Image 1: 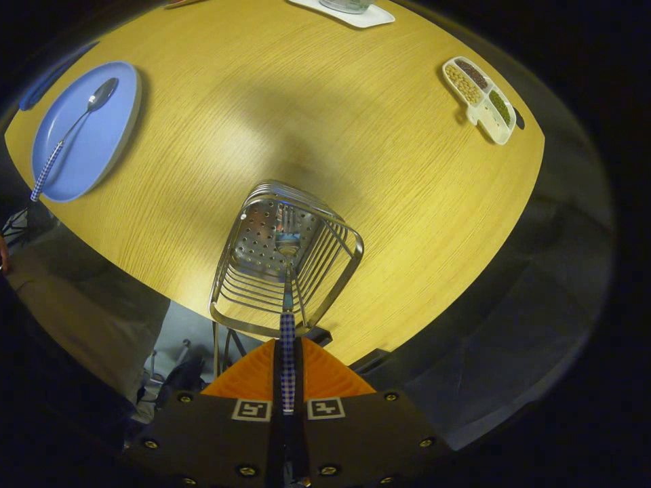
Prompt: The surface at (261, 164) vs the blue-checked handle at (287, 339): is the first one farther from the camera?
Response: yes

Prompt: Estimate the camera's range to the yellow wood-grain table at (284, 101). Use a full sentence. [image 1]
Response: From where the picture was taken, the yellow wood-grain table at (284, 101) is about 16.6 cm away.

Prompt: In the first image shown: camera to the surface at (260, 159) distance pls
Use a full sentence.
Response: The depth of the surface at (260, 159) is 18.6 cm.

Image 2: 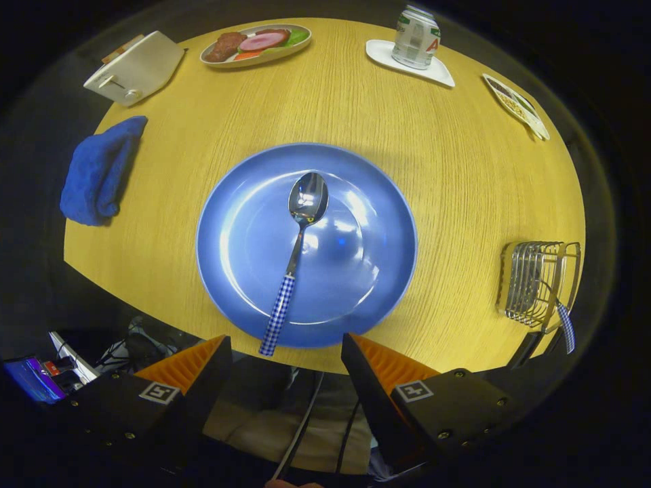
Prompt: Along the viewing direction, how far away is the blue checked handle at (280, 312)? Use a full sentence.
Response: Relative to the camera, the blue checked handle at (280, 312) sits at a depth of 19.0 cm.

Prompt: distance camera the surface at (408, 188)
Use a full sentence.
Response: The camera is separated from the surface at (408, 188) by 21.7 cm.

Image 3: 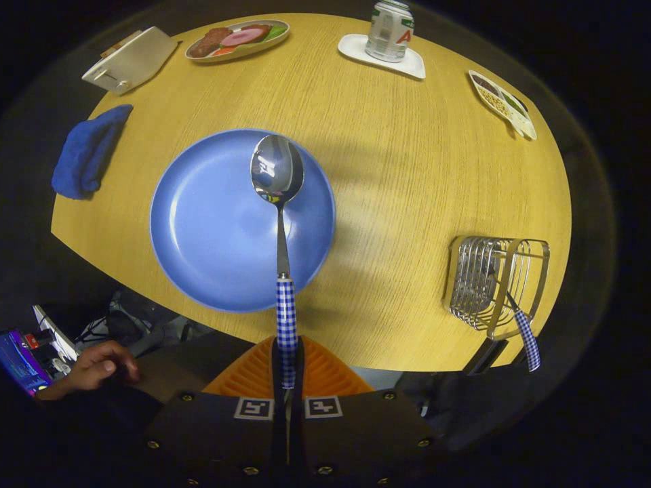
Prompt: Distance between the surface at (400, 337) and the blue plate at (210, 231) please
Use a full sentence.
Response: The distance of the surface at (400, 337) from the blue plate at (210, 231) is about 26.2 cm.

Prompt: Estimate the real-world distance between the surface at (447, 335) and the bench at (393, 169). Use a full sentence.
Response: The surface at (447, 335) and the bench at (393, 169) sit about 24.4 cm from each other.

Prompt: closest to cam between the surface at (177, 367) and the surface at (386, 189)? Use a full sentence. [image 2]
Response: In the comparison between the surface at (177, 367) and the surface at (386, 189), the closer to the camera is the surface at (177, 367).

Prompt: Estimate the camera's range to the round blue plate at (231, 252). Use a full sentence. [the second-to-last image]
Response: The camera sees the round blue plate at (231, 252) at a depth of 20.9 cm.

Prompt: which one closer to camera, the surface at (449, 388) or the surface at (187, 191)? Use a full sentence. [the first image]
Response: Measured from the camera, the closer of the surface at (449, 388) and the surface at (187, 191) is the surface at (187, 191).

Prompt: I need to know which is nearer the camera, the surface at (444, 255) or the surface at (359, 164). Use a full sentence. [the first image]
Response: From the camera's viewpoint, the closer of the surface at (444, 255) and the surface at (359, 164) is the surface at (359, 164).

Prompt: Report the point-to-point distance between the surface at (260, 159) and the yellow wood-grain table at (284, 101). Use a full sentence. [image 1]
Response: Measured point to point, the surface at (260, 159) and the yellow wood-grain table at (284, 101) are 7.1 cm apart.

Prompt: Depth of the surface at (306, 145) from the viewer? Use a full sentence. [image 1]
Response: The distance between the lens and the surface at (306, 145) is 19.0 cm.

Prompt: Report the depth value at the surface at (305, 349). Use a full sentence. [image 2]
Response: Seen from the camera, the surface at (305, 349) lies at a depth of 21.7 cm.

